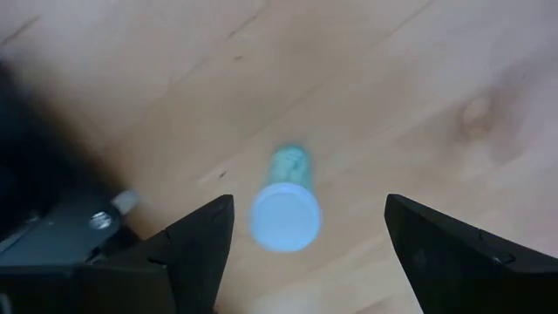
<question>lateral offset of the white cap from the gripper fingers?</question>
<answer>0.009 metres left</answer>
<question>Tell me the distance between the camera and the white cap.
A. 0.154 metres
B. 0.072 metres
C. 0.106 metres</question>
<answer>C. 0.106 metres</answer>
